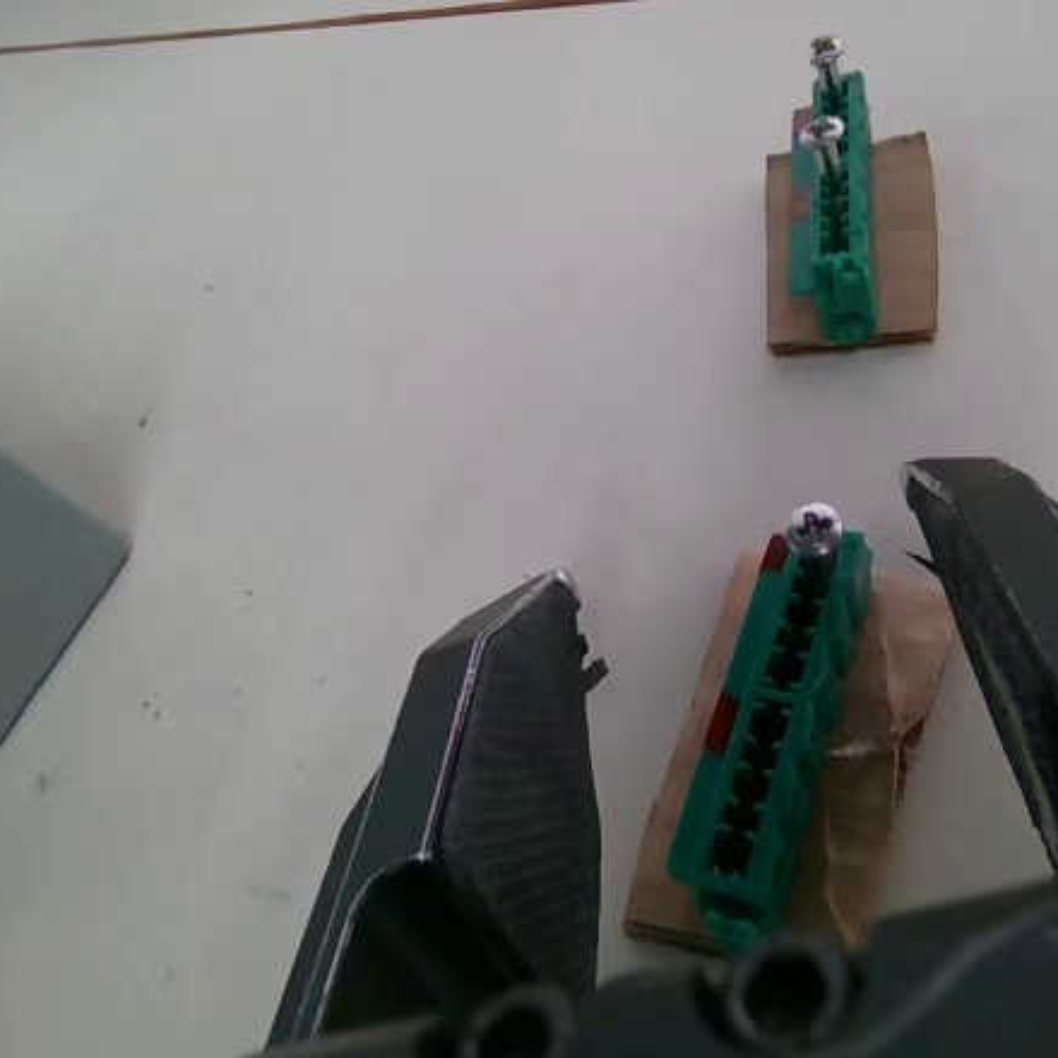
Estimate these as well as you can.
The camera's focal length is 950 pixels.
Question: To stretch a string straight from the camera to one object, which needs the longer string, the screw at (818,135) or the green terminal block at (744,821)?
Answer: the screw

Question: Suppose a radar at the camera lens pinged once. Would the echo off the screw at (818,135) arrive before the echo off the green terminal block at (744,821)?
Answer: no

